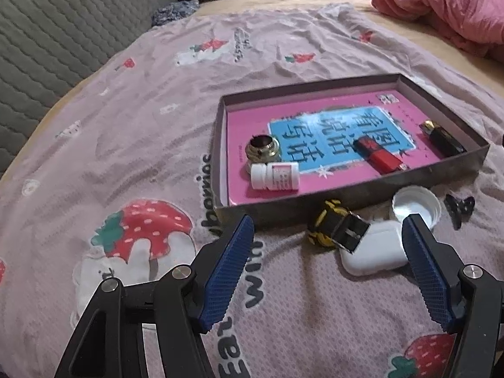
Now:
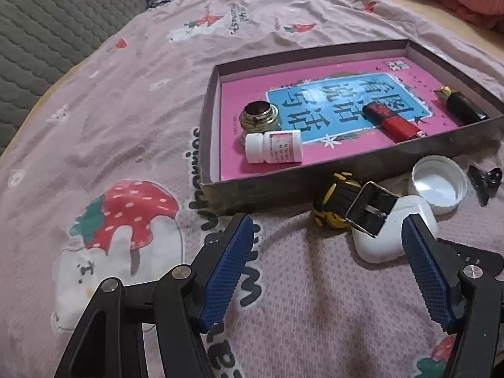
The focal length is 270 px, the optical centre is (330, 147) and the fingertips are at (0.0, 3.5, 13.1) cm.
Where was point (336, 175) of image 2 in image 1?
[327, 203]
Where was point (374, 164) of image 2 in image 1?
[361, 193]
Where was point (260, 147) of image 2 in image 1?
[263, 176]
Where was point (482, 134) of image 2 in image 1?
[461, 165]
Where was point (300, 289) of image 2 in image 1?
[295, 295]
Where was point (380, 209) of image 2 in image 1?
[357, 232]
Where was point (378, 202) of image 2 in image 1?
[355, 227]
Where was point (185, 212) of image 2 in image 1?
[198, 229]
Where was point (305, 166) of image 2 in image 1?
[301, 195]
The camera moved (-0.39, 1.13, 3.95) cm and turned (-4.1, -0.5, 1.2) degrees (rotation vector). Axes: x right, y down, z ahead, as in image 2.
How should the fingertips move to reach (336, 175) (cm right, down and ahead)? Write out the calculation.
Same point in image 1: (327, 203)
Lens distortion: small
Corrected for the turn = (327, 203) rotated by (4.1, 0.5, -1.2) degrees = (330, 183)
Shift in y = 183 − 175 = 8 px, too small to triangulate
Depth ≈ 18.7 cm
Right of the camera = (x − centre x) × depth ÷ focal length = (336 − 330) × 18.7 ÷ 270 = 0.4 cm
Down from the camera = (y − centre y) × depth ÷ focal length = (175 − 147) × 18.7 ÷ 270 = 1.9 cm
Offset = (right, down, depth) − fingertips = (0.4, 1.9, 18.7) − (0.0, 3.5, 13.1) = (0.4, -1.6, 5.6) cm
Would the fingertips close on that exact spot? no
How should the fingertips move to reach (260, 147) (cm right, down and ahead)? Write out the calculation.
Same point in image 1: (263, 176)
Lens distortion: too large to triangulate
Depth ≈ 21.6 cm
Right of the camera = (x − centre x) × depth ÷ focal length = (260 − 330) × 21.6 ÷ 270 = -5.6 cm
Down from the camera = (y − centre y) × depth ÷ focal length = (147 − 147) × 21.6 ÷ 270 = 0.0 cm
Offset = (right, down, depth) − fingertips = (-5.6, 0.0, 21.6) − (0.0, 3.5, 13.1) = (-5.6, -3.5, 8.5) cm
Would the fingertips close on that exact spot? no
